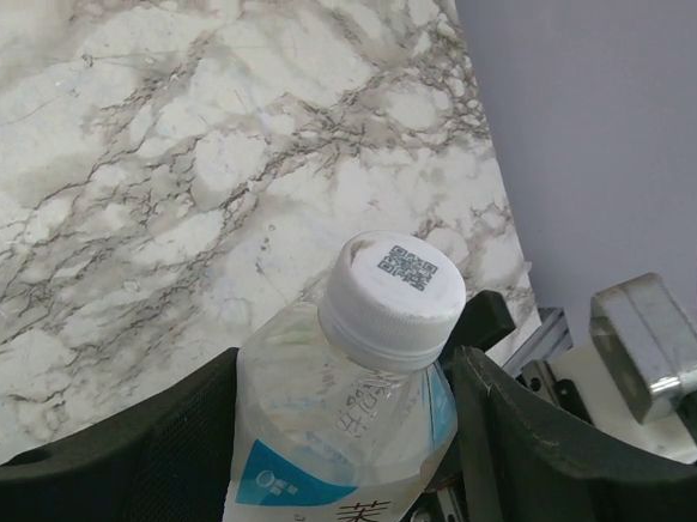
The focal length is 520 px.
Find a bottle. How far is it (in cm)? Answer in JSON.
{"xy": [343, 394], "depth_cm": 11.4}
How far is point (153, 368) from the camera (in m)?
0.347
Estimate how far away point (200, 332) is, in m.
0.371
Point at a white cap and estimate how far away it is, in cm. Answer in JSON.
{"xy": [393, 302], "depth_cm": 10.4}
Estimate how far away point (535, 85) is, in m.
0.647
